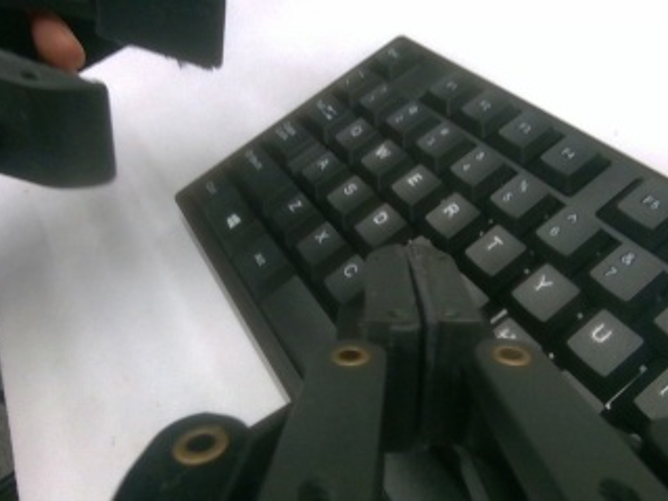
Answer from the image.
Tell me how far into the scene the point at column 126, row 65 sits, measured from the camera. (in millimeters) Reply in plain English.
The camera is separated from the point at column 126, row 65 by 311 millimeters.
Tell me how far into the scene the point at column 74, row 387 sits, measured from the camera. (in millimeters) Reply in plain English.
The camera is separated from the point at column 74, row 387 by 178 millimeters.
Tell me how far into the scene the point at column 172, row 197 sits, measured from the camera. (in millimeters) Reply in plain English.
The camera is separated from the point at column 172, row 197 by 222 millimeters.
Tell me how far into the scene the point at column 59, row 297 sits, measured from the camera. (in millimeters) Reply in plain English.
The camera is separated from the point at column 59, row 297 by 207 millimeters.
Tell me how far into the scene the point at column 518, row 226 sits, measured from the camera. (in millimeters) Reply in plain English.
The camera is separated from the point at column 518, row 226 by 134 millimeters.
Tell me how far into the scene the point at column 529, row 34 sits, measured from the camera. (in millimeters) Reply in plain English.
The camera is separated from the point at column 529, row 34 by 213 millimeters.
